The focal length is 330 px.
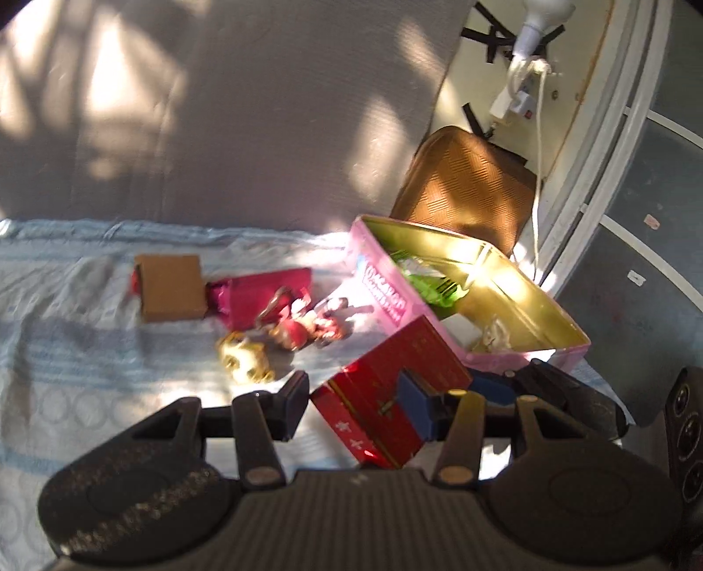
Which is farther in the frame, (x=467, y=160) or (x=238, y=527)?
(x=467, y=160)

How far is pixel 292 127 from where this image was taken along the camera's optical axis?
378 millimetres

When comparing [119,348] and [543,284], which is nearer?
[119,348]

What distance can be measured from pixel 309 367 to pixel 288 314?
0.056m

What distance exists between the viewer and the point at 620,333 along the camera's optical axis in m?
0.510

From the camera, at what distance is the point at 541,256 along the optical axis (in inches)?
27.63

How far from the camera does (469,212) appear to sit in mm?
572

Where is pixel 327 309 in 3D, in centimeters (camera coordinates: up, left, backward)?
(-1.0, 3.0, -31.7)

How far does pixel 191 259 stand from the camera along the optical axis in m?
0.305

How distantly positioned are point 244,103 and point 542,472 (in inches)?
17.05

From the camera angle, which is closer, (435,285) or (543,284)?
(435,285)

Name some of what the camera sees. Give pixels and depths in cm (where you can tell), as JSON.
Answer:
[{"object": "open pink tin", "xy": [396, 299], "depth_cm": 37.0}, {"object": "gold trinket", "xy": [244, 358], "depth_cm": 24.3}, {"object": "blue patterned sheet", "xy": [66, 352]}, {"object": "magenta pouch", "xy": [259, 290], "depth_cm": 30.2}, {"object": "brown woven case", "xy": [466, 189], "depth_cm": 53.0}, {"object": "brown cardboard box", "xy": [172, 288], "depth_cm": 27.6}]

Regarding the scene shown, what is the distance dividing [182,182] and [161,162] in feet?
0.137

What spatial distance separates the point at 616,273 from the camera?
520 millimetres

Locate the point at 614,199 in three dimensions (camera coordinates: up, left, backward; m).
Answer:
(0.214, -0.541, -0.510)

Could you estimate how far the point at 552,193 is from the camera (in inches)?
24.82

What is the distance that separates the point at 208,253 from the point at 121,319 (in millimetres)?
162

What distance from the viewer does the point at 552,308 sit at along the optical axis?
1.597ft
